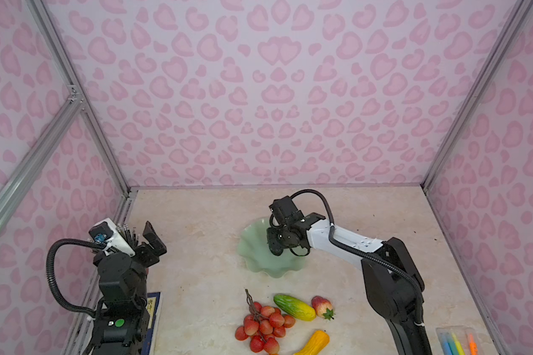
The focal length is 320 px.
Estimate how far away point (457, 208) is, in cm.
110.7
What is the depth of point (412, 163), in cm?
119.7
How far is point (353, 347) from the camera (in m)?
0.857
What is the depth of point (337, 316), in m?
0.906
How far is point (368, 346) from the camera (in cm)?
85.3
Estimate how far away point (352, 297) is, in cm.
93.8
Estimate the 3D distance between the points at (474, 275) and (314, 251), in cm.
51.6
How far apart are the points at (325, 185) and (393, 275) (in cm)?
69.5
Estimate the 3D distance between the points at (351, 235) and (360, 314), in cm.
36.2
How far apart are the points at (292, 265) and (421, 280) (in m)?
0.444
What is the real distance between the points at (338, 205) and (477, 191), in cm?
43.9
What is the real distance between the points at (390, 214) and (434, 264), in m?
0.229
